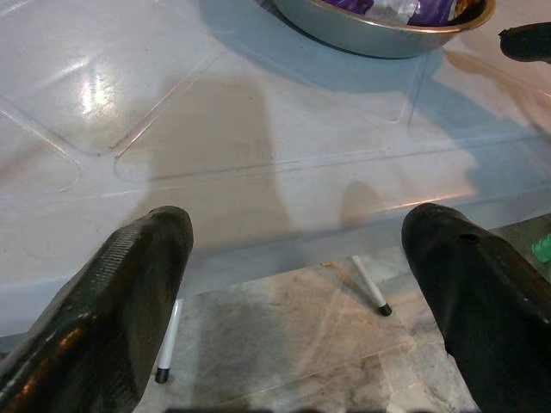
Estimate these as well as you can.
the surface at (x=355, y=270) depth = 956 millimetres
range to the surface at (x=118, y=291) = 60 millimetres
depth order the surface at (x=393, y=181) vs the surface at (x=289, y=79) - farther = The surface at (x=289, y=79)
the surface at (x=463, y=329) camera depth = 72 millimetres
